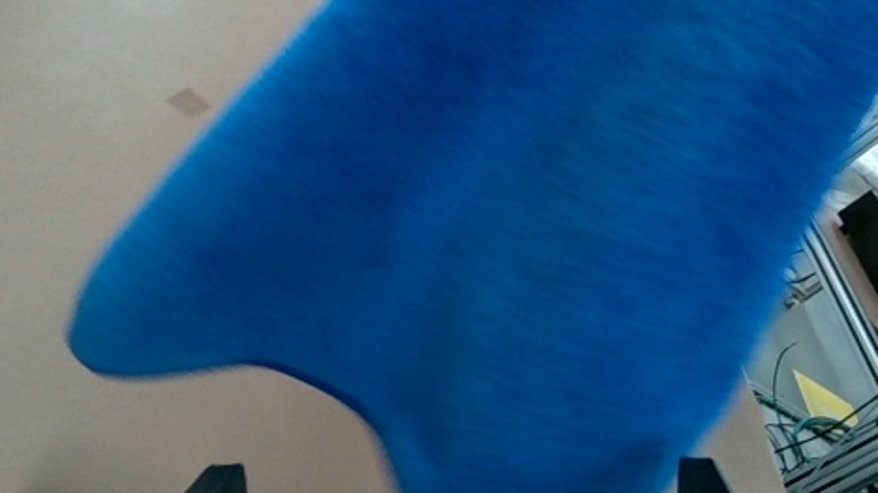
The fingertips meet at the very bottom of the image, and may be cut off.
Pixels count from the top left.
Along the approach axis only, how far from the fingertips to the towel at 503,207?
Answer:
0.4 inches
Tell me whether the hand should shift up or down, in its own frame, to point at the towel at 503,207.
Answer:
up
